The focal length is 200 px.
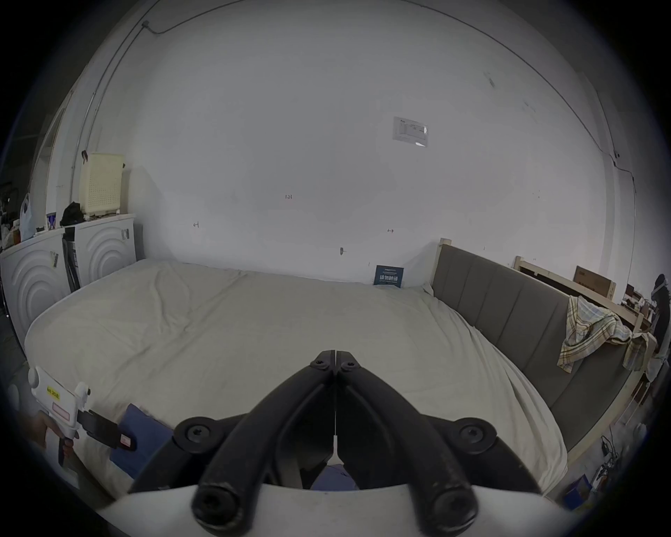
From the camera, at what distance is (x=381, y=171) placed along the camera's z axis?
1.039 meters

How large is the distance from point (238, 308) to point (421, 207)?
3.650 feet

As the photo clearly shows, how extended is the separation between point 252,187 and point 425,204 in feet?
3.427

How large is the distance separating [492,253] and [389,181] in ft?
3.088

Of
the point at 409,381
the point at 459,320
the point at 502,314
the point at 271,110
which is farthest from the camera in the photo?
the point at 271,110

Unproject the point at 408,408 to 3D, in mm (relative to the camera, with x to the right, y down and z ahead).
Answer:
(27, 50, 57)

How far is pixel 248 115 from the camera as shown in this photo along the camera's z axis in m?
0.914

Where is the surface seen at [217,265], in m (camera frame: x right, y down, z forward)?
(-0.785, -0.022, 1.176)

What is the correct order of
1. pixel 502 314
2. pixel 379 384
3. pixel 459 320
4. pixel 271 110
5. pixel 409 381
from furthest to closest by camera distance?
pixel 271 110 > pixel 459 320 > pixel 502 314 > pixel 409 381 > pixel 379 384

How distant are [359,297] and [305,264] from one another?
0.411 m

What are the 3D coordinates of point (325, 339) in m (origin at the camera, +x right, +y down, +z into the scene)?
(-0.031, 0.223, 0.605)

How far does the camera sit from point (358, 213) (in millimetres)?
1106

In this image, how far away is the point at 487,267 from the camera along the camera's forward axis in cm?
65.1

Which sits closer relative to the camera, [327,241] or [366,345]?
[366,345]

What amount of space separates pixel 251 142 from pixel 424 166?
3.464 ft

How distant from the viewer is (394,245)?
1159 millimetres

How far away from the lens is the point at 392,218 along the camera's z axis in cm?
111.5

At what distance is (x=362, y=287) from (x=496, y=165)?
132.8cm

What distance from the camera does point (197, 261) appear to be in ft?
3.826

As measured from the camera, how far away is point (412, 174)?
1.041 m

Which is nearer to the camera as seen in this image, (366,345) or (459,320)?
(366,345)

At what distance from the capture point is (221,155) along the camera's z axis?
98.2cm

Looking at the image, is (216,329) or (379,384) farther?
(216,329)
